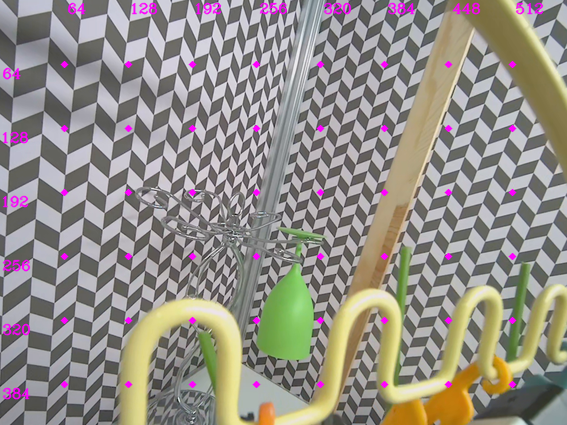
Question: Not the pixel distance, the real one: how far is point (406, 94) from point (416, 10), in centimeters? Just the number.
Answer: 11.9

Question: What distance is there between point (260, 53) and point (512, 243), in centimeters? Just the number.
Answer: 48.4

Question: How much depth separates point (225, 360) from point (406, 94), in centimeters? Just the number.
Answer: 49.4

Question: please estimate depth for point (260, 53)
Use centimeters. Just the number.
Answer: 52.9

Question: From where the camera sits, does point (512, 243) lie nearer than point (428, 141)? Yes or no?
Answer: no

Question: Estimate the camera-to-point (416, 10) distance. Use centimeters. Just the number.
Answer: 55.5

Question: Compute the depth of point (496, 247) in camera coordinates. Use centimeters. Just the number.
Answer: 53.9

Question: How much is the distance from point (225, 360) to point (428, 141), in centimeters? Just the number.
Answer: 20.9

